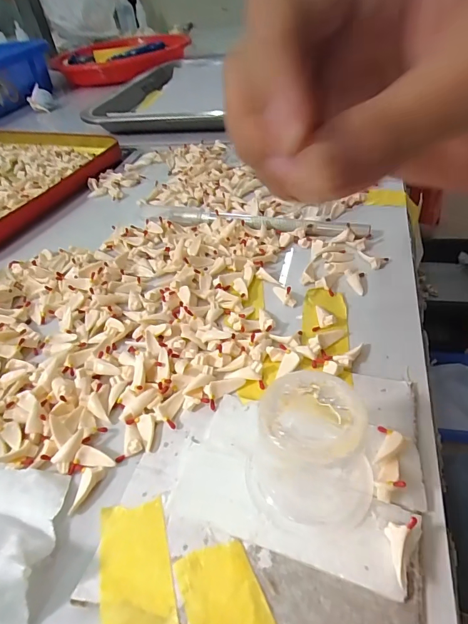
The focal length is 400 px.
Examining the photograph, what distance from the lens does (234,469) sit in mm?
128

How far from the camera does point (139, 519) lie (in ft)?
0.405

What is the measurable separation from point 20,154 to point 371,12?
1.249ft

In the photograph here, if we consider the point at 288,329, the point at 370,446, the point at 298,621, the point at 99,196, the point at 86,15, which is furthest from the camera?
the point at 86,15

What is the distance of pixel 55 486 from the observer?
0.440 ft

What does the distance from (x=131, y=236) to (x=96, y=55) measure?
55.6 cm

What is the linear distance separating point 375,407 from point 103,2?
85.0cm

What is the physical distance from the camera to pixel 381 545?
4.31 inches

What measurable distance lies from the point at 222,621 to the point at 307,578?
0.081 feet

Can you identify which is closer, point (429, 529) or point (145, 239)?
point (429, 529)

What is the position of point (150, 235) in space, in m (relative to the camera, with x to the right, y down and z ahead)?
(-0.052, -0.048, 0.247)

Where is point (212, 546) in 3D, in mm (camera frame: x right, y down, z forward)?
(-6, 68, 115)

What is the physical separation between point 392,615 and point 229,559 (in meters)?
0.043

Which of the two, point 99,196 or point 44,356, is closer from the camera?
point 44,356

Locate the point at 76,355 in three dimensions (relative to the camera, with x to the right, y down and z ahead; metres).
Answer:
(-0.071, 0.020, 0.179)

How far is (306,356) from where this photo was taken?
0.536 ft

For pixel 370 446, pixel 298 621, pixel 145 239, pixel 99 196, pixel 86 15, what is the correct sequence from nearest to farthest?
1. pixel 298 621
2. pixel 370 446
3. pixel 145 239
4. pixel 99 196
5. pixel 86 15

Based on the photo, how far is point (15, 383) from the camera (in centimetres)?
17.0

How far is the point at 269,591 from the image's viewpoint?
0.106m

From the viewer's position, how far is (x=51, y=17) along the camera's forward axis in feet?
2.291

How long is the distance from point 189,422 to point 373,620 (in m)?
0.079

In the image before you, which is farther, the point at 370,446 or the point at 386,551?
the point at 370,446

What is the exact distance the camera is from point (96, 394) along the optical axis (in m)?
0.159
